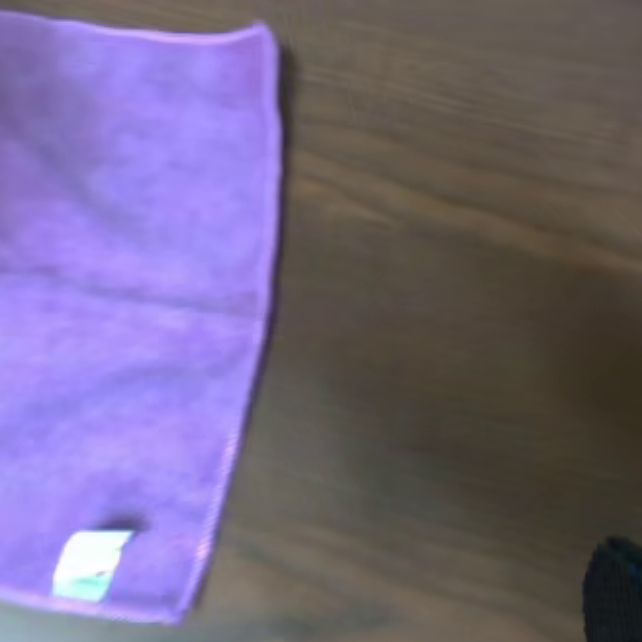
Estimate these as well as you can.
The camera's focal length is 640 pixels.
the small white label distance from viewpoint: 25.8 centimetres
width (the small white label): 2.2 centimetres
